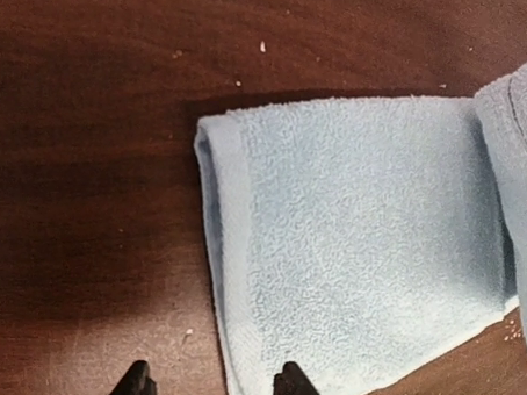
Counting pixel columns from the left edge, does the towel at (361, 252) come after the middle column? Answer: yes
Would a small pan to the right move the towel at (361, 252) closer to the edge of the picture? Answer: no
